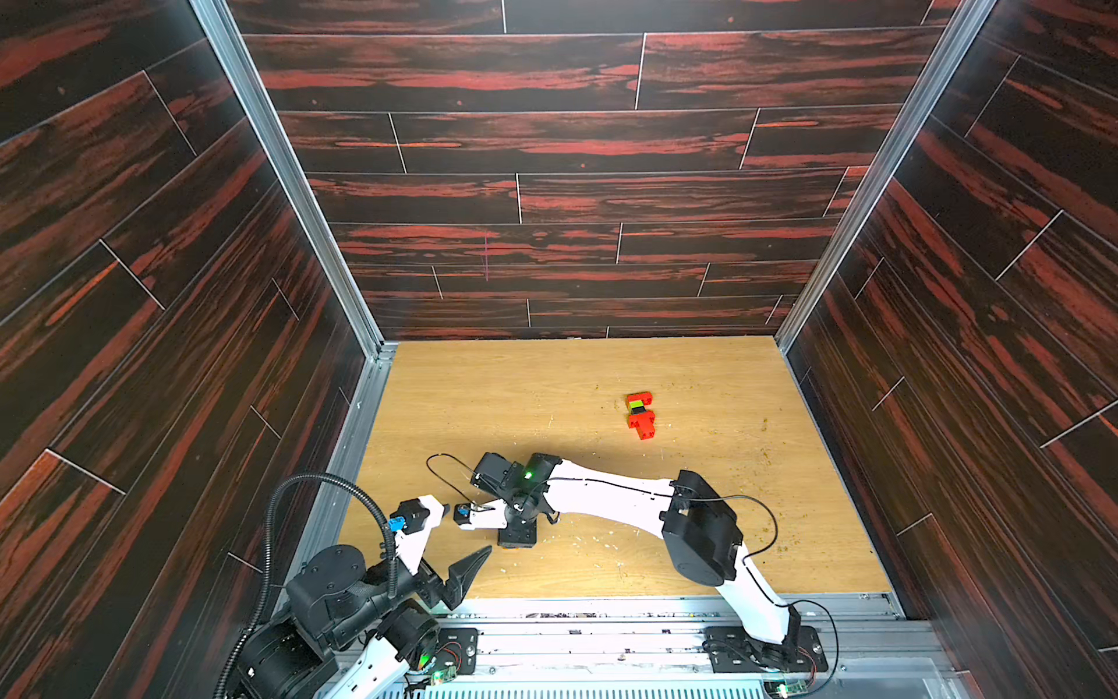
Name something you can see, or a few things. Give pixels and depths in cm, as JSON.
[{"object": "black corrugated left hose", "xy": [351, 491], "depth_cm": 47.7}]
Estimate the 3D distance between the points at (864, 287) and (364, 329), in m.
1.228
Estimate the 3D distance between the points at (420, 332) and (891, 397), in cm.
114.1
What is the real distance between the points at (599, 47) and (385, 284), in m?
0.706
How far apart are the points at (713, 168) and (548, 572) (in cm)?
86.8
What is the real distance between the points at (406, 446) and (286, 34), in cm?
79.5
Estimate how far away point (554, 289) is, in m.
1.105
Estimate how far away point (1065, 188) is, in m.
0.552
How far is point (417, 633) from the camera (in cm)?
64.8
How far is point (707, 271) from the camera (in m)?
1.064
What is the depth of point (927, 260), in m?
0.770
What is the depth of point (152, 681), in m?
0.579
